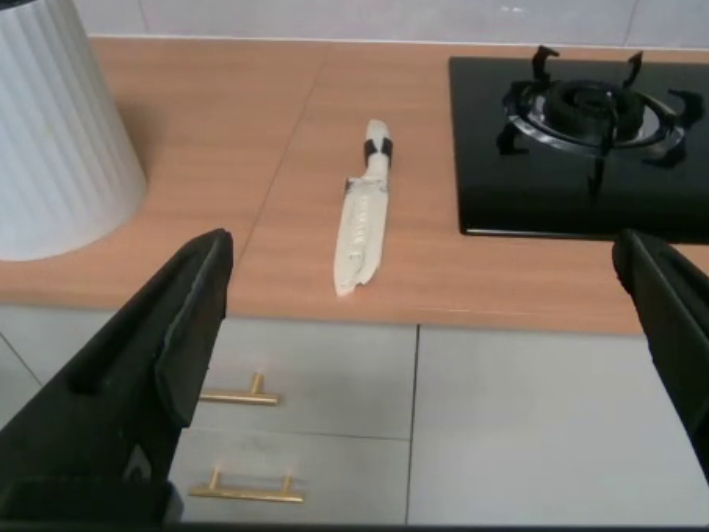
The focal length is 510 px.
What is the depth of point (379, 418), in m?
0.536
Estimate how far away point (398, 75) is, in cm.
73.3
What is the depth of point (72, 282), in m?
0.413
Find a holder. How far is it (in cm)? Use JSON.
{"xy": [8, 122], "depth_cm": 36.2}
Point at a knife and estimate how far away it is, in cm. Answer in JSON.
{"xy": [363, 216], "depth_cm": 45.8}
